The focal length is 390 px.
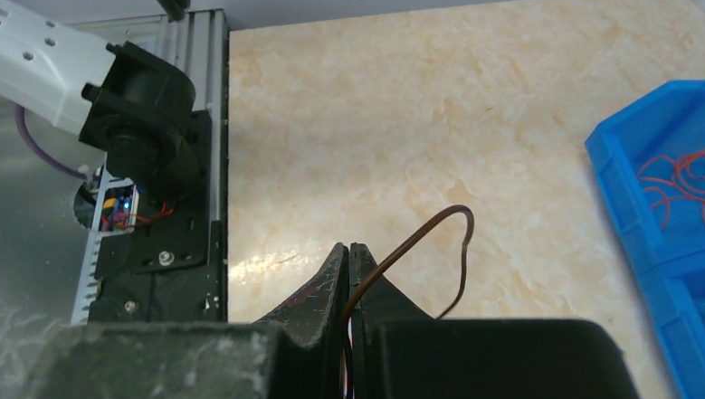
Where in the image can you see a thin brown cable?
(442, 218)

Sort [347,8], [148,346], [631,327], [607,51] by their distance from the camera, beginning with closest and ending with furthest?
1. [148,346]
2. [631,327]
3. [607,51]
4. [347,8]

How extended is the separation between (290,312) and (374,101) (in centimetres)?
43.0

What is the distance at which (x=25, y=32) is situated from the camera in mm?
268

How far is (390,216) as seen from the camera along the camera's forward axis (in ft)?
1.319

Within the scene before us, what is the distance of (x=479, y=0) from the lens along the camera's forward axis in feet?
2.047

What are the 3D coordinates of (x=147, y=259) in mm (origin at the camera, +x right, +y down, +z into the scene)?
(-194, 56, 373)

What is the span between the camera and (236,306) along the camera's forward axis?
359 millimetres

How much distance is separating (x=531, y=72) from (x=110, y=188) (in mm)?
522

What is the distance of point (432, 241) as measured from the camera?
38.6 cm

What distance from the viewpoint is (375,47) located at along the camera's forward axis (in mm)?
537

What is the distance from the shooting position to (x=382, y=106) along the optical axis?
1.576 ft

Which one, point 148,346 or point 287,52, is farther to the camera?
point 287,52

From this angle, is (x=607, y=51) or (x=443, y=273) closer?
(x=443, y=273)

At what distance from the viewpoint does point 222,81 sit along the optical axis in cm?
51.1

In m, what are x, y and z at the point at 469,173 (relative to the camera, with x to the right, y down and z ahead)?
(0.128, -0.029, 0.426)

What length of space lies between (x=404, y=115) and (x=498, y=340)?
18.01 inches

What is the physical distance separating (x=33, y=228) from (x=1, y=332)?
0.337 feet
